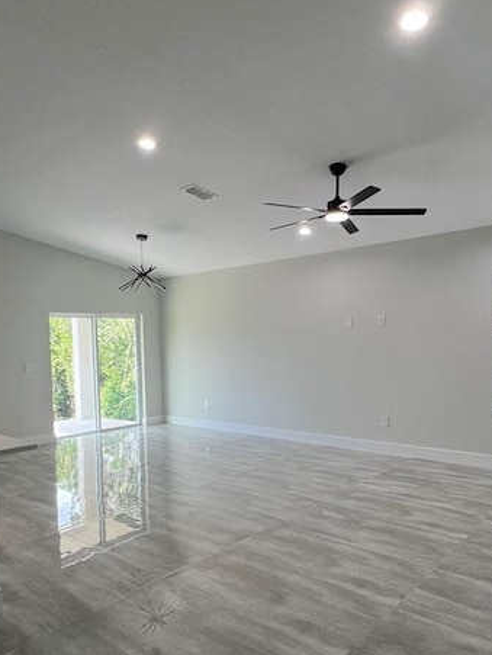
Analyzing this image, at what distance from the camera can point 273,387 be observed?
7900 millimetres

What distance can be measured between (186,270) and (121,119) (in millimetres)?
4753

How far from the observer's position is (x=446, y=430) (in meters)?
6.30

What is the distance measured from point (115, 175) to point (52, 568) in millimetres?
3777

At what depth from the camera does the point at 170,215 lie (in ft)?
20.4

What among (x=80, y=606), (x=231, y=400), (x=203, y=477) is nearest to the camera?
(x=80, y=606)

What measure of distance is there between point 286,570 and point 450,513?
1.91 metres

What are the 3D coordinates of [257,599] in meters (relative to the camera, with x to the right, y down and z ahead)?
(0.06, 1.61, 2.78)

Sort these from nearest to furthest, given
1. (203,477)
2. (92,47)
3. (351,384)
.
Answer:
(92,47) → (203,477) → (351,384)

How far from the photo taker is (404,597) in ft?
9.35

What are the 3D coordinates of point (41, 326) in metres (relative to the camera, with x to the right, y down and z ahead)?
(-3.24, 0.01, 7.48)

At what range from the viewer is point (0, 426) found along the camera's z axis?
6860 millimetres

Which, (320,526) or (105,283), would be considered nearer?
(320,526)

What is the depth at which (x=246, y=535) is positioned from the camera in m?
3.78

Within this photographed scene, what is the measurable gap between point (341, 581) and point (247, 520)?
124 centimetres

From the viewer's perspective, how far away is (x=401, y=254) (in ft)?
22.0

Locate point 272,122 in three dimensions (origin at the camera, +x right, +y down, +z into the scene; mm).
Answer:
(173, -1565, 4056)

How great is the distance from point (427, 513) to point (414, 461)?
2.06m

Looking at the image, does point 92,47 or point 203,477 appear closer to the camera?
point 92,47

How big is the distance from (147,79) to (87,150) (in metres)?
1.31

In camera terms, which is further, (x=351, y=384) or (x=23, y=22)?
(x=351, y=384)

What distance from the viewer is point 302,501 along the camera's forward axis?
4.63 metres

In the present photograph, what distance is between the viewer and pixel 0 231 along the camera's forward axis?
7.02 meters
